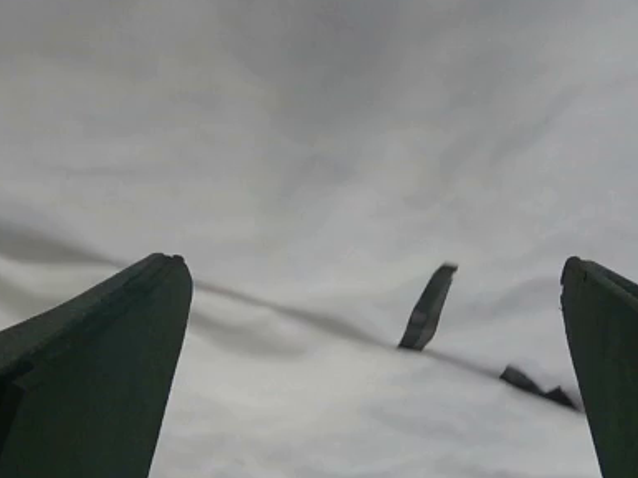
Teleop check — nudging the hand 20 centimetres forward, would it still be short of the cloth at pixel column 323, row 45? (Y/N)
N

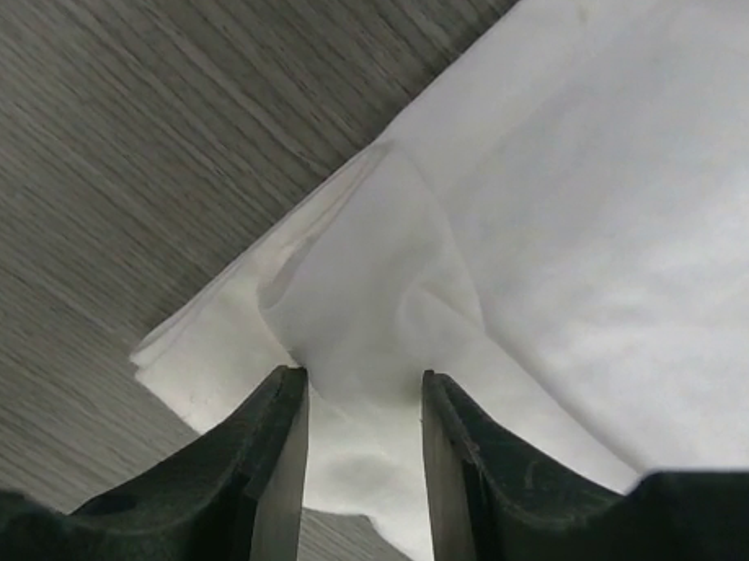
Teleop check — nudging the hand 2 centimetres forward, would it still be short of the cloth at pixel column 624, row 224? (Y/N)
Y

